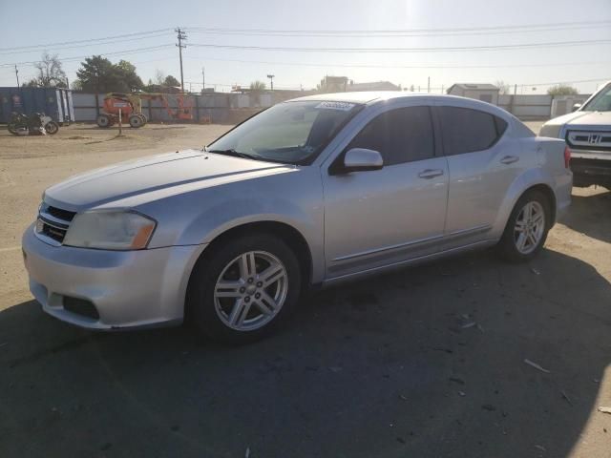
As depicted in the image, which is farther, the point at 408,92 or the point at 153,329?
the point at 408,92

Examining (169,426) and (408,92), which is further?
(408,92)

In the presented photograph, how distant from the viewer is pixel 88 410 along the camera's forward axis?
2541 mm

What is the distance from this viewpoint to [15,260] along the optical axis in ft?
15.7

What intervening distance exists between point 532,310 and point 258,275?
7.44 feet

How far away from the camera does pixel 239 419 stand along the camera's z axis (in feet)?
8.18

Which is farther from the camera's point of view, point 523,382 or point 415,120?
point 415,120

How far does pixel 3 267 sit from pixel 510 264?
196 inches

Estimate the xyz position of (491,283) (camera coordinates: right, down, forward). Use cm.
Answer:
(170, 50, 436)

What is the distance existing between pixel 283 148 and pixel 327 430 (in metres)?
2.22

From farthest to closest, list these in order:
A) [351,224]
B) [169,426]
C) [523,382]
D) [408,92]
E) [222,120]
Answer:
[222,120] > [408,92] > [351,224] > [523,382] > [169,426]

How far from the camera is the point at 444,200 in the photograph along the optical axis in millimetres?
3977

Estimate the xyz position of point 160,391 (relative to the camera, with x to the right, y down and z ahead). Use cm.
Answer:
(-83, 93, 271)

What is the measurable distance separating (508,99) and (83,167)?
50.2m

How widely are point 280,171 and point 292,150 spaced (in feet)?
1.58

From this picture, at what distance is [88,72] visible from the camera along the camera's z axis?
71.7 m

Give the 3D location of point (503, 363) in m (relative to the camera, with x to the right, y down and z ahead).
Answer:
(1.27, 0.86, 3.05)

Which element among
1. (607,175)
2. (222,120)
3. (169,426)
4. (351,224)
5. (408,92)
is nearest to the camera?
(169,426)

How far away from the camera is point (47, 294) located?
296cm

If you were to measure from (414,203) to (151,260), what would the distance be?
2091 mm

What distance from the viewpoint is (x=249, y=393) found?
271cm

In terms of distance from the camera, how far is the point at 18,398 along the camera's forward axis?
263 centimetres

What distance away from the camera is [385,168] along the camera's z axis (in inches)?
144
